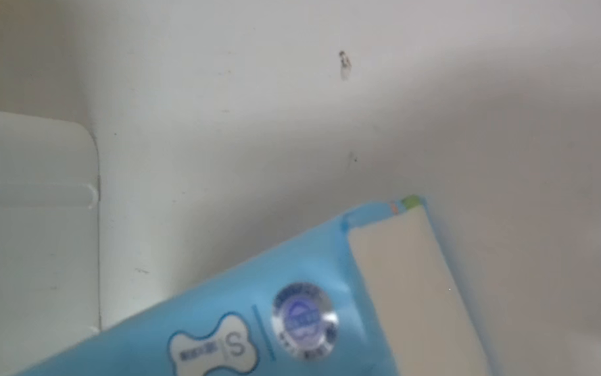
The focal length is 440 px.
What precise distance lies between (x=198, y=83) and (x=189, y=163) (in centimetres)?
2.9

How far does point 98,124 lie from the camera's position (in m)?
0.23

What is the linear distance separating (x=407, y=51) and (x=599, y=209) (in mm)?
73

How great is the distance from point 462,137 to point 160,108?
12.9 centimetres

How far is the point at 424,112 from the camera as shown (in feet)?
0.45

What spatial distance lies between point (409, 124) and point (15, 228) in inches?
6.26

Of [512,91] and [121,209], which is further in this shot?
[121,209]

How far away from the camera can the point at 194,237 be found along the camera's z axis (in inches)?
7.76

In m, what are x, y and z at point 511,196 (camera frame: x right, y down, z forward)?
(0.061, 0.002, 0.119)

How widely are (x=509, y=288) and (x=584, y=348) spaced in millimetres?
27

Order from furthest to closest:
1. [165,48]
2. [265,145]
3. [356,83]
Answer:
[165,48] → [265,145] → [356,83]

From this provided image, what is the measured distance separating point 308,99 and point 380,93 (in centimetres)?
2.8

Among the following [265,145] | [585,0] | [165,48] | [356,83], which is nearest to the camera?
[585,0]

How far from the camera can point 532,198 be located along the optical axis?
0.12 metres

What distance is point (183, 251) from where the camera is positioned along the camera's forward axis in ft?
0.66

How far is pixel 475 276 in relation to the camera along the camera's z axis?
0.412ft

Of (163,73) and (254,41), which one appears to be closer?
(254,41)

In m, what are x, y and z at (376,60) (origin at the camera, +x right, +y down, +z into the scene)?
(0.025, -0.038, 0.147)

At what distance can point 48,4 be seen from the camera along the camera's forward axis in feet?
0.82

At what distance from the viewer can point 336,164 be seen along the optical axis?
0.512ft

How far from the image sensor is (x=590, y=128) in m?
0.11

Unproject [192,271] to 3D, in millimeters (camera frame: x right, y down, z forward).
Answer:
(-41, 33, 198)
